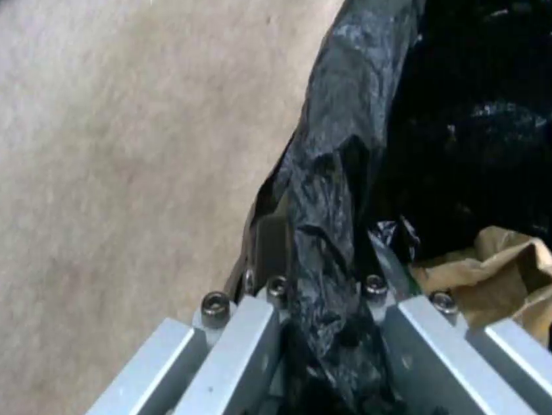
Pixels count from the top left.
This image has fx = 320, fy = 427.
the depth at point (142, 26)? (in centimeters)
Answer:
about 42.0 centimeters
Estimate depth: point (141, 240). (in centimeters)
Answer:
about 35.2 centimeters
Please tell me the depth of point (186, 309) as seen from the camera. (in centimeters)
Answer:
about 34.4 centimeters
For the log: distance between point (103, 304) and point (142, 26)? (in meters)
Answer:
about 0.271 meters
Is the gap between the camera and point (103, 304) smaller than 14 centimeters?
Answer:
no
